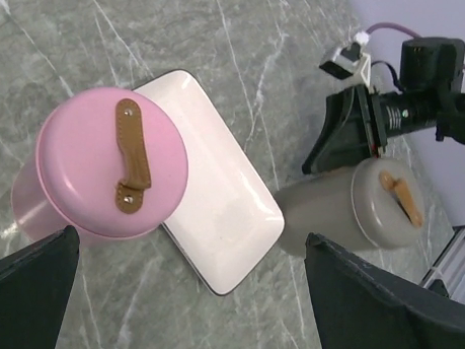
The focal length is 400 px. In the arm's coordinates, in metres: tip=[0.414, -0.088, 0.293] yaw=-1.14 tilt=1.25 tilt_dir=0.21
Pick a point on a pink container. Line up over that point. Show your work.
Pink container: pixel (64, 186)
Going straight down, the gripper lands at: (40, 283)
Error right in the picture ≈ -0.024 m (measured in the arm's xy plane; from this camera angle, the point appears right of the landing spot)
Error up in the picture ≈ 0.049 m
Picture right, in the arm's axes = (cos(yaw), sin(yaw)) = (cos(-1.14), sin(-1.14)) = (0.418, -0.909)
Picture up, in the arm's axes = (-sin(yaw), cos(yaw)) = (0.909, 0.418)
Move = error right × picture right + error up × picture up = -0.024 × (0.418, -0.909) + 0.049 × (0.909, 0.418) = (0.035, 0.042) m
Goal = tip + move = (0.414, -0.088) + (0.035, 0.042) = (0.449, -0.046) m
Distance to move = √(0.035² + 0.042²) = 0.055 m
Lined up before the move (within 0.02 m)? 0.055 ≥ 0.02, so no
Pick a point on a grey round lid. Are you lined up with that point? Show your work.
Grey round lid: pixel (386, 225)
Going straight down, the gripper lands at: (40, 283)
Error right in the picture ≈ 0.314 m
Error up in the picture ≈ 0.068 m
Picture right, in the arm's axes = (cos(yaw), sin(yaw)) = (cos(-1.14), sin(-1.14)) = (0.418, -0.909)
Picture up, in the arm's axes = (-sin(yaw), cos(yaw)) = (0.909, 0.418)
Move = error right × picture right + error up × picture up = 0.314 × (0.418, -0.909) + 0.068 × (0.909, 0.418) = (0.193, -0.257) m
Goal = tip + move = (0.414, -0.088) + (0.193, -0.257) = (0.607, -0.345) m
Distance to move = √(0.193² + (-0.257)²) = 0.321 m
Lined up (within 0.02 m)? 0.321 ≥ 0.02, so no
